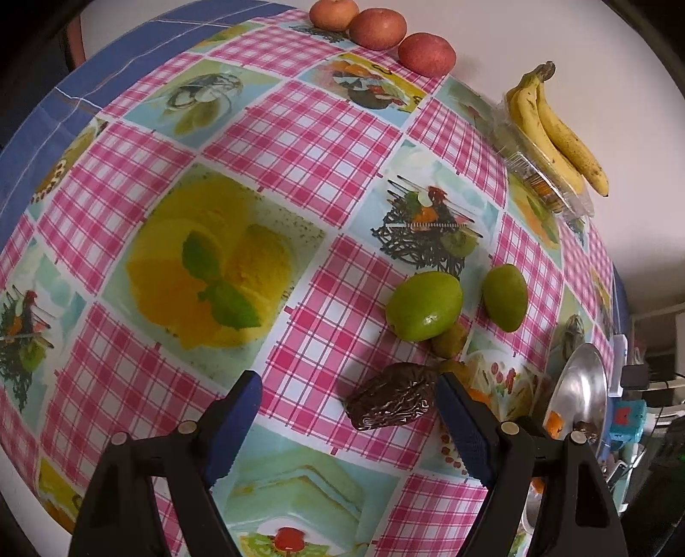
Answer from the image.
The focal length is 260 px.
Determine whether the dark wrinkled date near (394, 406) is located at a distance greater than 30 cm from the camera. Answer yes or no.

no

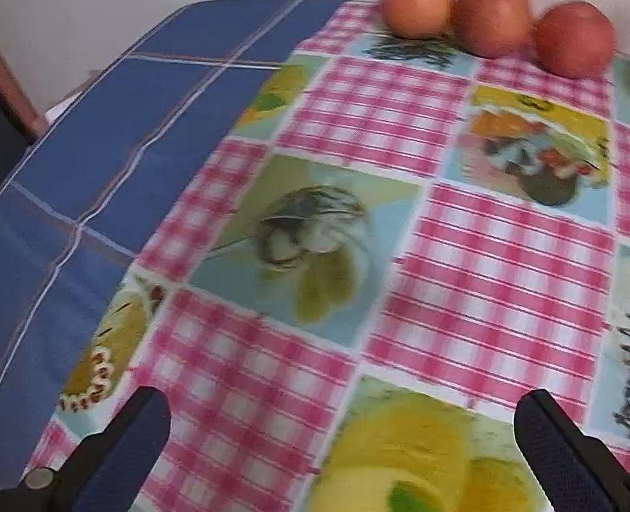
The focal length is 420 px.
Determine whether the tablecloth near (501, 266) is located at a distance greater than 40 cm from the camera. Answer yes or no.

no

